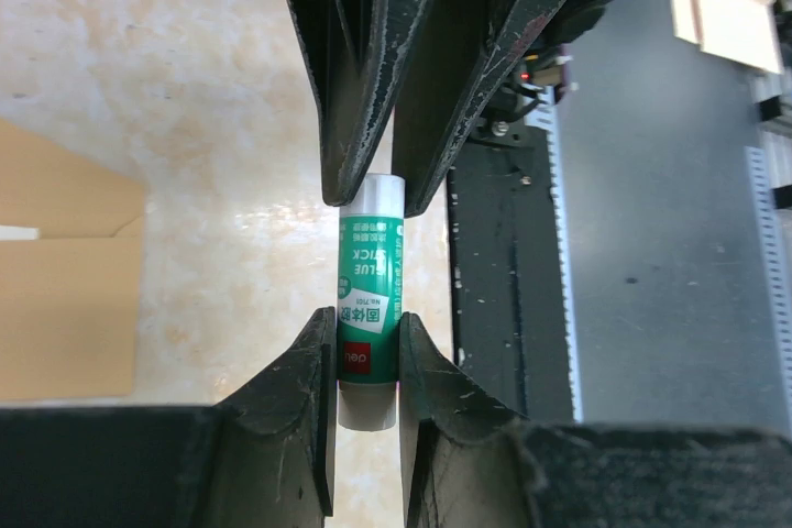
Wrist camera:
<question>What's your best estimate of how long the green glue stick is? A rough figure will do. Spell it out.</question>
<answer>Seven centimetres</answer>
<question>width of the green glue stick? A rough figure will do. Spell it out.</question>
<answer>Two centimetres</answer>
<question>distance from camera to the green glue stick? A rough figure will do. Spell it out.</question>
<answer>Thirteen centimetres</answer>
